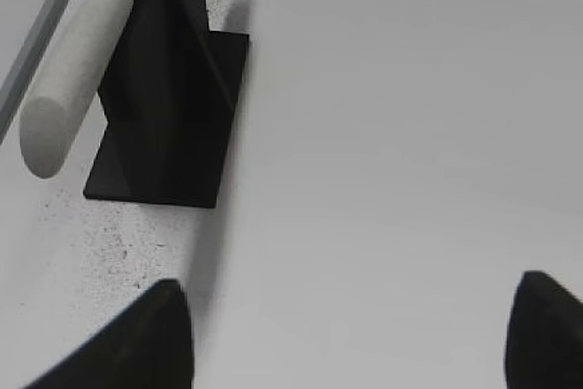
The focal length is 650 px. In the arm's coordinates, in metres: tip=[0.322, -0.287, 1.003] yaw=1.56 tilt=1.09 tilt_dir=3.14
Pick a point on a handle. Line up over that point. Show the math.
Handle: pixel (66, 84)
Where the gripper would land: below the image
Error right in the image ≈ -0.108 m
Error up in the image ≈ 0.137 m
Image right, in the arm's axes = (cos(yaw), sin(yaw)) = (cos(1.56), sin(1.56)) = (0.011, 1.000)
Image up, in the arm's axes = (-sin(yaw), cos(yaw)) = (-1.000, 0.011)
Move = error right * image right + error up * image up = -0.108 * (0.011, 1.000) + 0.137 * (-1.000, 0.011) = (-0.138, -0.106) m
Goal = tip + move = (0.322, -0.287) + (-0.138, -0.106) = (0.184, -0.393) m
Distance to move = sqrt((-0.138)^2 + (-0.106)^2) = 0.174 m
Already lined up (within 0.02 m)? 0.174 >= 0.02, so no
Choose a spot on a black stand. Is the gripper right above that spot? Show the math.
Black stand: pixel (173, 80)
Where the gripper would land: below the image
Error right in the image ≈ -0.105 m
Error up in the image ≈ 0.242 m
Image right, in the arm's axes = (cos(yaw), sin(yaw)) = (cos(1.56), sin(1.56)) = (0.011, 1.000)
Image up, in the arm's axes = (-sin(yaw), cos(yaw)) = (-1.000, 0.011)
Move = error right * image right + error up * image up = -0.105 * (0.011, 1.000) + 0.242 * (-1.000, 0.011) = (-0.243, -0.102) m
Goal = tip + move = (0.322, -0.287) + (-0.243, -0.102) = (0.079, -0.389) m
Distance to move = sqrt((-0.243)^2 + (-0.102)^2) = 0.264 m
Lined up (within 0.02 m)? 0.264 >= 0.02, so no
